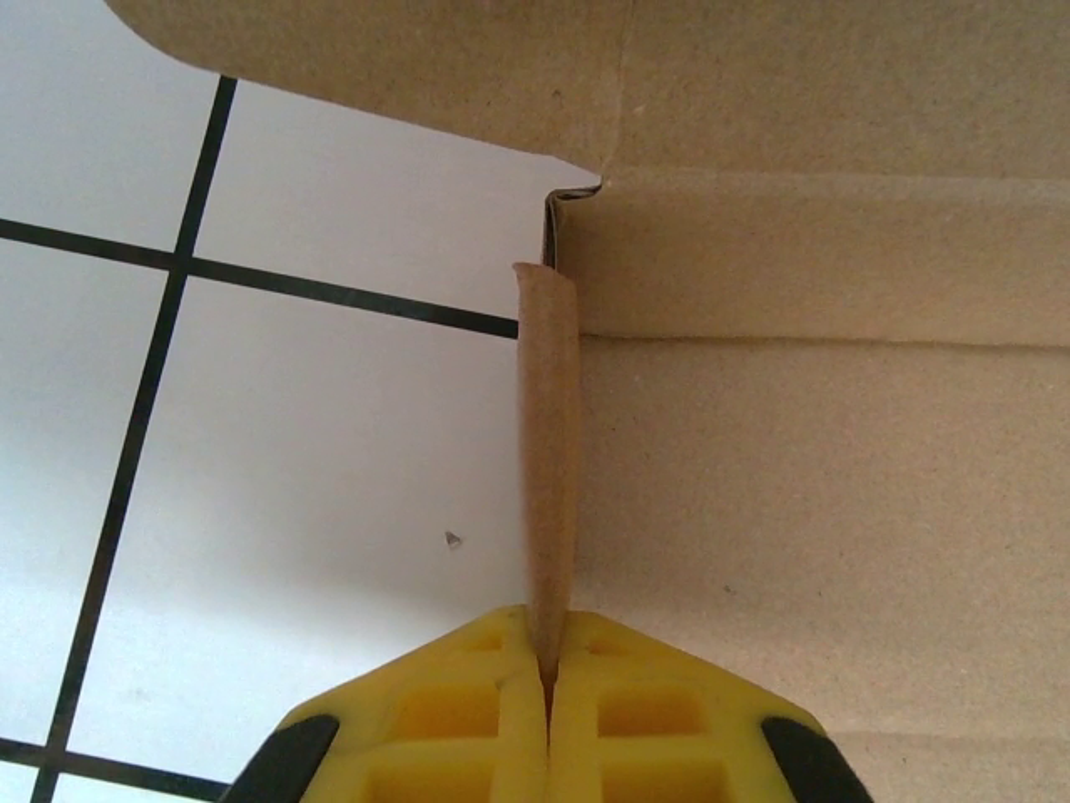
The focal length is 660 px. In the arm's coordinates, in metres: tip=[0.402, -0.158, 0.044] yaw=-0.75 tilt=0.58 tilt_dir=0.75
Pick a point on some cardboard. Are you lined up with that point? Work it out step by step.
Cardboard: at (815, 258)
Going straight down, the gripper lands at: (531, 600)
Error right in the image ~ 0.053 m
Error up in the image ~ 0.065 m
Image right, in the arm's axes = (cos(yaw), sin(yaw)) = (cos(-0.75), sin(-0.75)) = (0.732, -0.682)
Image up, in the arm's axes = (-sin(yaw), cos(yaw)) = (0.682, 0.732)
Move = error right * image right + error up * image up = 0.053 * (0.732, -0.682) + 0.065 * (0.682, 0.732) = (0.083, 0.011) m
New position = tip + move = (0.402, -0.158) + (0.083, 0.011) = (0.485, -0.147) m
Distance to move = sqrt(0.083**2 + 0.011**2) = 0.084 m
Lined up (within 0.02 m)? 0.084 >= 0.02, so no
